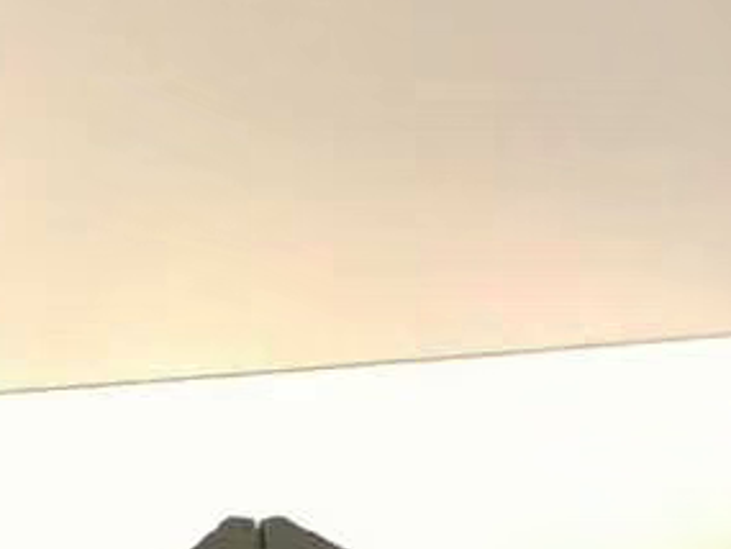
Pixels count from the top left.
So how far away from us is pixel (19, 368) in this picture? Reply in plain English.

Its depth is about 70.5cm.

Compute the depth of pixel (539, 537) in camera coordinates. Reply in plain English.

64.7cm, roughly.

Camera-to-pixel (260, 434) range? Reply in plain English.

Around 70.0cm.

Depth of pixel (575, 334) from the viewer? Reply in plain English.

Depth: 79.4cm.

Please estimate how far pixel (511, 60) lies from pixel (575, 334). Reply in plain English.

Around 21.6cm.

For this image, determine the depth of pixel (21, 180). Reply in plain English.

Maybe 63.2cm.

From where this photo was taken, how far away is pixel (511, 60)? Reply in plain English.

Approximately 66.6cm.

